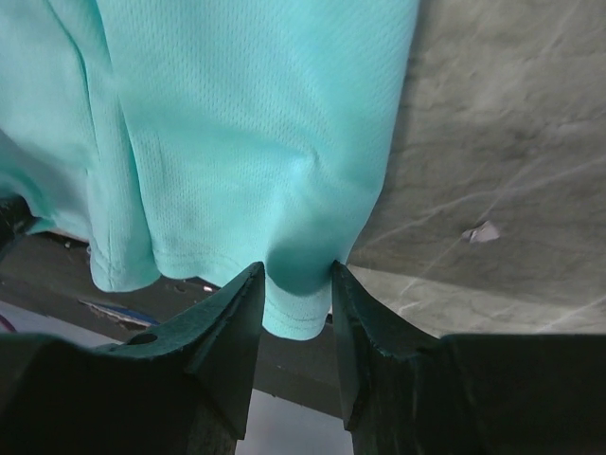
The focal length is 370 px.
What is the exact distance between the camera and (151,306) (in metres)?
0.25

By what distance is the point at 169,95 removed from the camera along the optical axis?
11.1 cm

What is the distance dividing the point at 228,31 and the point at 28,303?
355 mm

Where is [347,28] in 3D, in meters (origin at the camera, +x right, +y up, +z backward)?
(0.009, 0.048, -0.090)

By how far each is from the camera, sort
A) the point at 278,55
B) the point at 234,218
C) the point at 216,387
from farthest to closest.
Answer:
1. the point at 234,218
2. the point at 278,55
3. the point at 216,387

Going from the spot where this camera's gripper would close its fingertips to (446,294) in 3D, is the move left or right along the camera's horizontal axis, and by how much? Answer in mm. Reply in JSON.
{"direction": "right", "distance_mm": 60}

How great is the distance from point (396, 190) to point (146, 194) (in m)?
0.10

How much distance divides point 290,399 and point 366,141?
0.742 feet

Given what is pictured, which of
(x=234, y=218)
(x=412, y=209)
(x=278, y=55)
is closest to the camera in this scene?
(x=278, y=55)

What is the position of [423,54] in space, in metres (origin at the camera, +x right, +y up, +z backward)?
(0.029, 0.043, -0.093)

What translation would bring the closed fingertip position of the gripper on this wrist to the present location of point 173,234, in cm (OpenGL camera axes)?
(-5.3, 1.5, -0.9)

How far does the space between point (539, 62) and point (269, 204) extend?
3.69 inches

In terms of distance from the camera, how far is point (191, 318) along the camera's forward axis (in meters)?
0.09

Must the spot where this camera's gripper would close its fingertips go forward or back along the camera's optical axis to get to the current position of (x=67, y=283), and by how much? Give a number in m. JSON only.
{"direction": "forward", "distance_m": 0.122}

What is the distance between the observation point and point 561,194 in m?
0.10

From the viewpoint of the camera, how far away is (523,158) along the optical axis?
102 mm

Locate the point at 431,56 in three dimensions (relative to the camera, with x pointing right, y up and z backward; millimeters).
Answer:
(30, 43, -93)

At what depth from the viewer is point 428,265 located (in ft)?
0.47

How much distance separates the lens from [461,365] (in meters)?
0.03

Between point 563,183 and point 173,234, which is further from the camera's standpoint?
point 173,234

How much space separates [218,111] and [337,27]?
44 mm

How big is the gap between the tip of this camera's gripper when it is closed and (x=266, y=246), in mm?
16

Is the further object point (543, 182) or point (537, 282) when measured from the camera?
point (537, 282)

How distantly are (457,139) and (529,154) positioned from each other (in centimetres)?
1.9

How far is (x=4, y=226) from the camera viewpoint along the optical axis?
0.18 m

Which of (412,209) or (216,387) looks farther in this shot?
(412,209)

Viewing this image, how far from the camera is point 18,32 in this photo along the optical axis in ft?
0.40
